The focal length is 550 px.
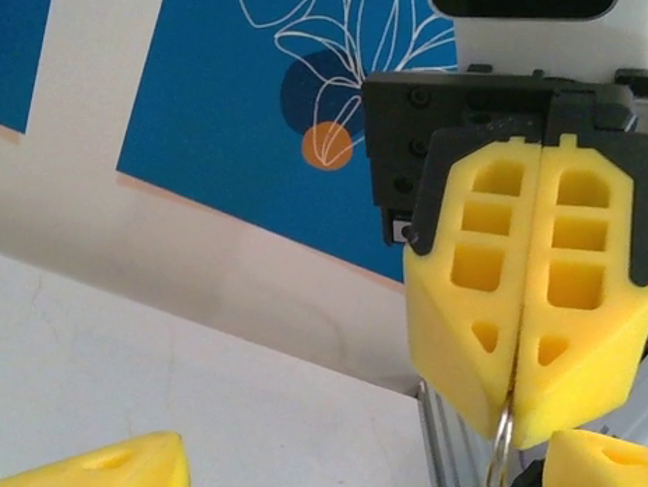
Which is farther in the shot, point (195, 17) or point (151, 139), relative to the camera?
point (151, 139)

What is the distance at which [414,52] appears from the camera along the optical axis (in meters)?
0.625

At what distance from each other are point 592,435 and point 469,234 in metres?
0.046

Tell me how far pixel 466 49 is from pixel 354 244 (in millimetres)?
578

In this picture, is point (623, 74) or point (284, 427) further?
point (284, 427)

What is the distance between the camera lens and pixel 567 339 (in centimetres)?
9.6

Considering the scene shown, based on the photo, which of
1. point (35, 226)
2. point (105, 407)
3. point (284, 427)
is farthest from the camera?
point (35, 226)

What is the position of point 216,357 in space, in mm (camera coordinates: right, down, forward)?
(-128, 136, 662)

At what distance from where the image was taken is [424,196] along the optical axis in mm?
122

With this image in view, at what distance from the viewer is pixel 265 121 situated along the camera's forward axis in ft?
2.177

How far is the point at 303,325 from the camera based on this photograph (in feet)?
2.554

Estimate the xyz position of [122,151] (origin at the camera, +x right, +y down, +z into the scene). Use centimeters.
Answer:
(-24.5, -11.1, 68.6)

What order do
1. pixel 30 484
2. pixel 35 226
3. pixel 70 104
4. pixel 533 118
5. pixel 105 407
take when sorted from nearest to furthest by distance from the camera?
1. pixel 30 484
2. pixel 533 118
3. pixel 105 407
4. pixel 70 104
5. pixel 35 226

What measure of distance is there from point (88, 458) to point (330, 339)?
2.335 ft

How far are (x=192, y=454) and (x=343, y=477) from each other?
0.160 m

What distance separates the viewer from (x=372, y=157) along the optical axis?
0.537 ft

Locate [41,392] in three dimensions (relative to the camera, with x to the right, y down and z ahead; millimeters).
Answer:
(-264, 140, 527)

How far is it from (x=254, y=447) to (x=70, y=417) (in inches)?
6.91

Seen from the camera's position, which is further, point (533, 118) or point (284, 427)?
point (284, 427)

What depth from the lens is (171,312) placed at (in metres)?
0.777

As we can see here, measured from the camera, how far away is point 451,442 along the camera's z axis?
2.246ft

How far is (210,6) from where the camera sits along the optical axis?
615mm

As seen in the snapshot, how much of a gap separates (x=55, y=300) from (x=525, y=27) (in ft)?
2.064
